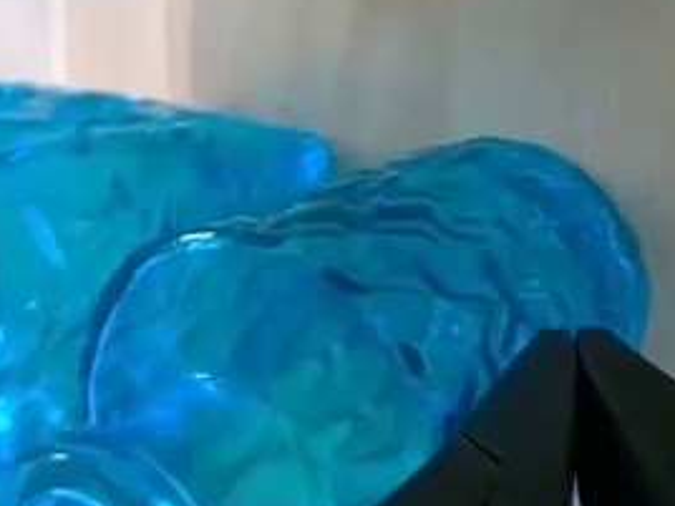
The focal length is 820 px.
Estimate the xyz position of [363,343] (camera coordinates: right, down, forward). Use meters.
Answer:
(0.004, 0.012, 0.113)

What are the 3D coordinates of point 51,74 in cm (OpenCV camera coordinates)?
(-9.7, -6.3, 30.7)

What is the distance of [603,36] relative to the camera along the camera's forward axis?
0.485 feet

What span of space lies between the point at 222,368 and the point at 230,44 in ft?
0.372

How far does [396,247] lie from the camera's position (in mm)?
123

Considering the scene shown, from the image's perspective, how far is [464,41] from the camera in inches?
6.49

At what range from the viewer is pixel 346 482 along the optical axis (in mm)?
108

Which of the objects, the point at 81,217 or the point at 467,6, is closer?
the point at 81,217

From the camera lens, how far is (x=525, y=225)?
14.4 centimetres

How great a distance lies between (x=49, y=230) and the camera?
0.436 feet

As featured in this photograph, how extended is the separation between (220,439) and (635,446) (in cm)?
5.2

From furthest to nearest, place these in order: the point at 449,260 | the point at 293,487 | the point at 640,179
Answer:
1. the point at 640,179
2. the point at 449,260
3. the point at 293,487

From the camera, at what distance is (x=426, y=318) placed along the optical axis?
120 mm

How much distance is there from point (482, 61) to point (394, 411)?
8.2 centimetres

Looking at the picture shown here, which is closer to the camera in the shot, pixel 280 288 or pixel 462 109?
pixel 280 288

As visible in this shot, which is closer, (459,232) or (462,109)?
(459,232)

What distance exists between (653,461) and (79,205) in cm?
10.0

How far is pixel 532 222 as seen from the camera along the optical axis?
145 mm

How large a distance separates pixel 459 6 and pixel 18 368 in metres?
0.102

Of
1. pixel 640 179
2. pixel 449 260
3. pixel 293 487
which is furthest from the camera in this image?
pixel 640 179

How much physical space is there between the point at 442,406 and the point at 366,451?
1.4 centimetres

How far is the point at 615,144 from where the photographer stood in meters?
0.151

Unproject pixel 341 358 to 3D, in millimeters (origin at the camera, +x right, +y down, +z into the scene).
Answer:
(1, 14, 111)
